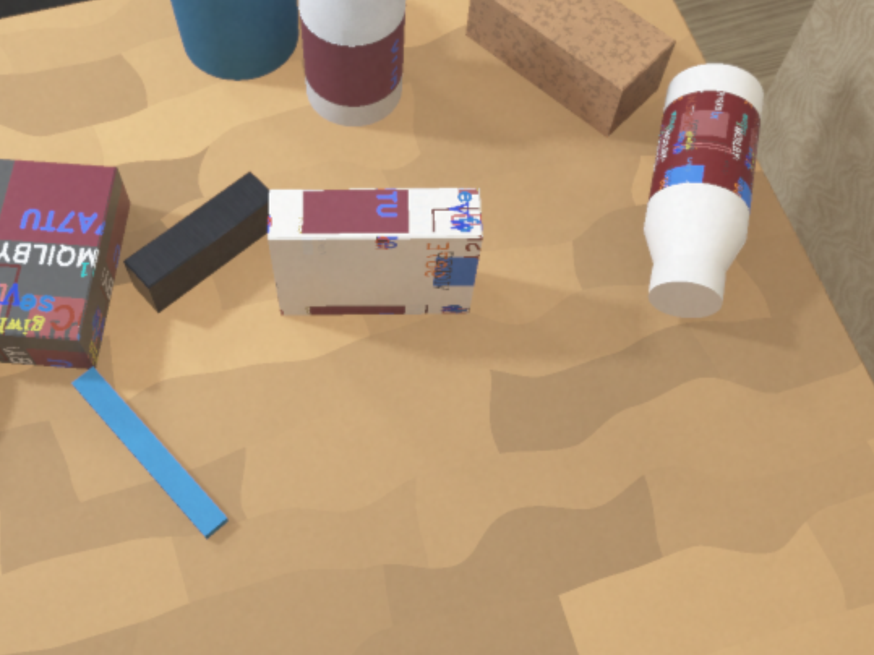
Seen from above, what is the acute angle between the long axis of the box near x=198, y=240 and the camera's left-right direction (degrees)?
Approximately 43°
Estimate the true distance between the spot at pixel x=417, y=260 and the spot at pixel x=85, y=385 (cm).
Approximately 14.8 cm
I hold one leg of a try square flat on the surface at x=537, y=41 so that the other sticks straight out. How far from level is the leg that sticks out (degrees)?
Approximately 1°
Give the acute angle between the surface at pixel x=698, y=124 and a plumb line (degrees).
Approximately 65°
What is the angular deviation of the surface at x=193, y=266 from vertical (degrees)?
Approximately 1°
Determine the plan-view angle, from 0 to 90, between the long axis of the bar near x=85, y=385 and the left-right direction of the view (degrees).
Approximately 46°
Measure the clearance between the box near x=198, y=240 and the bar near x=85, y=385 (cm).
Approximately 3.6 cm
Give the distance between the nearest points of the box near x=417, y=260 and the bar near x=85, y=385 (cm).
Approximately 7.5 cm
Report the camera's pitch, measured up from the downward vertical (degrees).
Approximately 27°
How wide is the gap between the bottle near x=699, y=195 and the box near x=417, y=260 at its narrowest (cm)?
Approximately 7.4 cm
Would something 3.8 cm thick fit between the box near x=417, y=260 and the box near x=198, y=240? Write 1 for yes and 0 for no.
0
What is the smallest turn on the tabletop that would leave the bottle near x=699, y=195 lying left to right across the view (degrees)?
Approximately 77°
